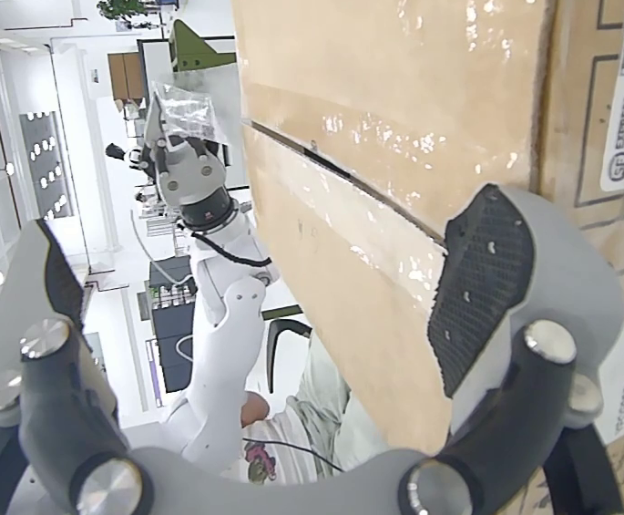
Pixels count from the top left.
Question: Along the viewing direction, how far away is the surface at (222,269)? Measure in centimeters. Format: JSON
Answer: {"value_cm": 50.2}

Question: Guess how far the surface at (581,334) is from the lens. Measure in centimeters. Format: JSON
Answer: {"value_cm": 7.7}

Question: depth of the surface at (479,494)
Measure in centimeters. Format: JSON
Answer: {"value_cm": 6.2}

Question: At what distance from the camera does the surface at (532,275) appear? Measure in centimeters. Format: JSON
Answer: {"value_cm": 7.7}

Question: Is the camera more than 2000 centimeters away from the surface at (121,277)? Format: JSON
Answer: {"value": false}

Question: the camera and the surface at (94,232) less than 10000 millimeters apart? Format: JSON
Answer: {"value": true}

